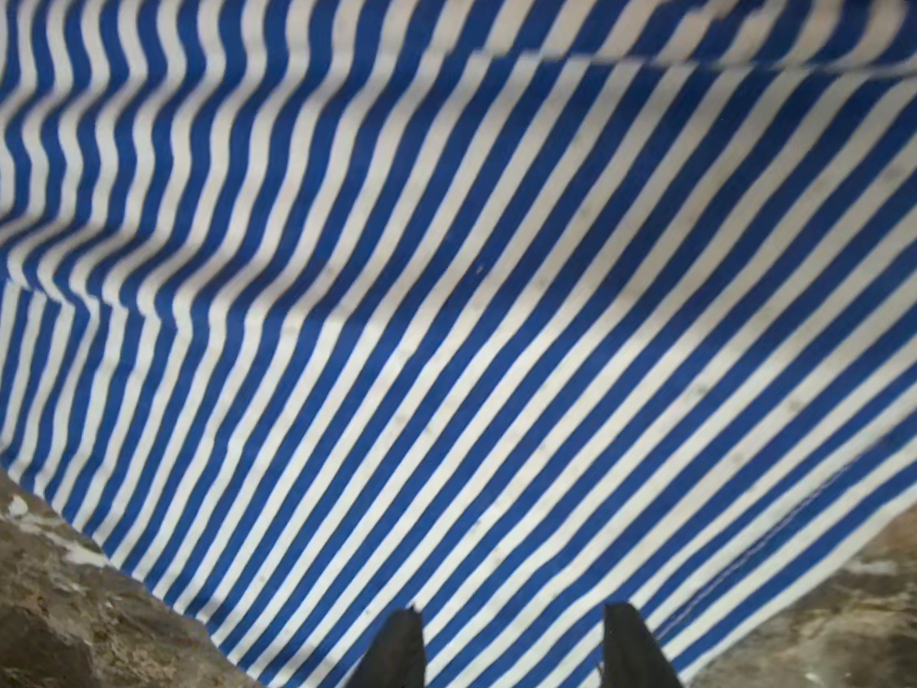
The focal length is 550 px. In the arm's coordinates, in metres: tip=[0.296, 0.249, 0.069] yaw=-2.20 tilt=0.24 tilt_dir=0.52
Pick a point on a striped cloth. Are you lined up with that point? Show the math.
Striped cloth: pixel (483, 227)
Where the gripper would land: (562, 444)
Error right in the picture ~ -0.021 m
Error up in the picture ~ 0.054 m
Picture right, in the arm's axes = (cos(yaw), sin(yaw)) = (cos(-2.20), sin(-2.20)) = (-0.589, -0.808)
Picture up, in the arm's axes = (-sin(yaw), cos(yaw)) = (0.808, -0.589)
Move = error right * picture right + error up * picture up = -0.021 * (-0.589, -0.808) + 0.054 * (0.808, -0.589) = (0.056, -0.015) m
New position = tip + move = (0.296, 0.249) + (0.056, -0.015) = (0.352, 0.234) m
Distance to move = sqrt(0.056**2 + (-0.015)**2) = 0.058 m
Lined up (within 0.02 m)? 0.058 >= 0.02, so no
